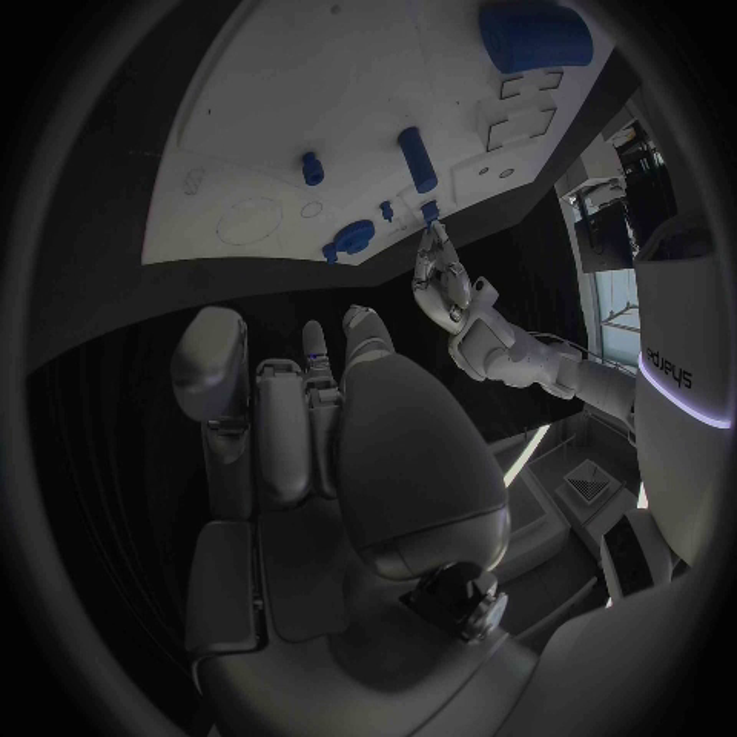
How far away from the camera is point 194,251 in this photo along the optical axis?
0.461 feet

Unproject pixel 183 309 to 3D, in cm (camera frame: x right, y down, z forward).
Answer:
(-28.0, -7.2, 23.8)

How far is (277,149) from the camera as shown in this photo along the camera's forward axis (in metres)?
0.087

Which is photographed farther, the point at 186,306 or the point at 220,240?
the point at 186,306

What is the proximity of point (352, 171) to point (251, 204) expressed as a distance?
86mm

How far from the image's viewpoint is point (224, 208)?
4.77 inches

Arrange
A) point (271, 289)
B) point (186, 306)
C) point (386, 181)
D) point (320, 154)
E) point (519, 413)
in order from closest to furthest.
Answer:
point (320, 154) → point (386, 181) → point (186, 306) → point (271, 289) → point (519, 413)

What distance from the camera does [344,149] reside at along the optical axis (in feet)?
0.357

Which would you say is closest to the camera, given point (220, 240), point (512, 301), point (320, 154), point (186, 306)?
point (320, 154)

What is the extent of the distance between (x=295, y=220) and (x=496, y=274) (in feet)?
3.047

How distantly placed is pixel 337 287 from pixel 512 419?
1.279 m

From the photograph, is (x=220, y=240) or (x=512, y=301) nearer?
(x=220, y=240)

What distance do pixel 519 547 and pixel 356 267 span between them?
2545 millimetres

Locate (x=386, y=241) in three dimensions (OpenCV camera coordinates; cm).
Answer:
(4.1, -19.4, 36.8)

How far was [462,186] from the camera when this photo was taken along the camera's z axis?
0.720 ft

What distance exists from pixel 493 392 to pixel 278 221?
126.9 cm

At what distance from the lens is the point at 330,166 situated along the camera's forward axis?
120 millimetres

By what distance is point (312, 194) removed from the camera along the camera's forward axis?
0.142 meters

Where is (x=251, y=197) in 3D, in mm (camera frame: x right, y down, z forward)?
(-91, -108, 127)

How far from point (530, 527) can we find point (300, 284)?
269.6cm

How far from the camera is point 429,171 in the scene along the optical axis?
11.2 centimetres

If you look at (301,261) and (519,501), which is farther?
(519,501)

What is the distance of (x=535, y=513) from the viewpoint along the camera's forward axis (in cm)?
165.1
